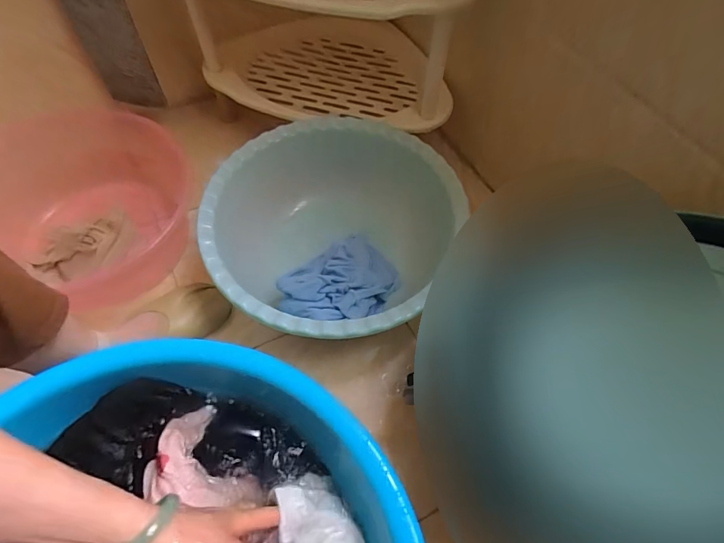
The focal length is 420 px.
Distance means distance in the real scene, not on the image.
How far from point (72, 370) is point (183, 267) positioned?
0.275 meters

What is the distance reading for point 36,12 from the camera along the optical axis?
653 millimetres

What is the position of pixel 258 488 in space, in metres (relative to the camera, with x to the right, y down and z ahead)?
(-0.109, 0.229, 0.444)

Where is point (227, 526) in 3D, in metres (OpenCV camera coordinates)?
(-0.118, 0.223, 0.368)

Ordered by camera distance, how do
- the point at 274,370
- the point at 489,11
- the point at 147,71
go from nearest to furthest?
the point at 274,370 < the point at 489,11 < the point at 147,71

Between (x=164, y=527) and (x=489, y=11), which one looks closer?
(x=164, y=527)

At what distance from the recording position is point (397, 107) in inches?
30.45

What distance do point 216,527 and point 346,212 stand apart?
473mm

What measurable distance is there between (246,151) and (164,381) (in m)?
0.365

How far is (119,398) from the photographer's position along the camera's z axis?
0.433m

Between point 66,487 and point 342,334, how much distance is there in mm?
286

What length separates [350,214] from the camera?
0.695 meters

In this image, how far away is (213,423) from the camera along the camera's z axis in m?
0.458

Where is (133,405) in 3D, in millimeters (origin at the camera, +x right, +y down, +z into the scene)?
(-238, 140, 438)

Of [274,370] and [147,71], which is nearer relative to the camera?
[274,370]

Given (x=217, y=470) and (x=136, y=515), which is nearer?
(x=136, y=515)

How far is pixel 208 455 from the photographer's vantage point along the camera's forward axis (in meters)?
0.445

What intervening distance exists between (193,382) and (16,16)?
64.1 centimetres

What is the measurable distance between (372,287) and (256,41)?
0.614 metres

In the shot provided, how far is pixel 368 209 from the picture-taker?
2.256 ft

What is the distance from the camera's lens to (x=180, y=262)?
0.677 metres

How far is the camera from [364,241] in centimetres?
69.9

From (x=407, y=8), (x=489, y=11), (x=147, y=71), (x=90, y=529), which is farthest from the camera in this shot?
(x=147, y=71)
